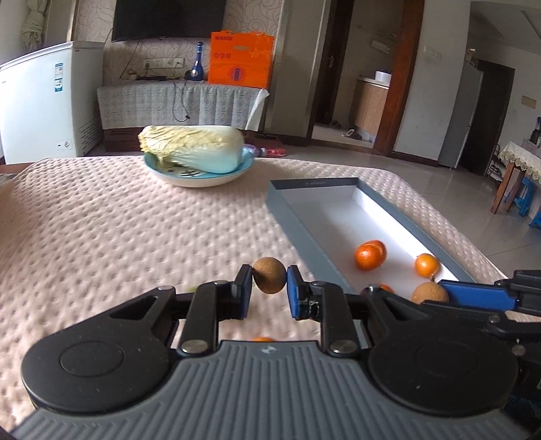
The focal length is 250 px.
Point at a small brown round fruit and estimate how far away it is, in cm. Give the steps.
Pixel: (269, 279)
Opposite edges: (269, 257), (269, 294)
Size in the image = 294 - 257 = 37 px
Actual size ≈ 2.3 cm
Depth = focal length · actual size / size in the image = 250 · 2.3 / 37 = 15.5 cm
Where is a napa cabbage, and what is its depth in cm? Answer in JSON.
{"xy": [193, 146], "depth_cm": 40.2}
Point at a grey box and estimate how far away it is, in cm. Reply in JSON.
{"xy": [305, 242], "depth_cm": 27.8}
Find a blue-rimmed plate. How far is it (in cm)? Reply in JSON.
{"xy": [198, 177], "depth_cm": 36.8}
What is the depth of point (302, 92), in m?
1.99
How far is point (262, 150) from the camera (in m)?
1.81
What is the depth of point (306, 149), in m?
2.25
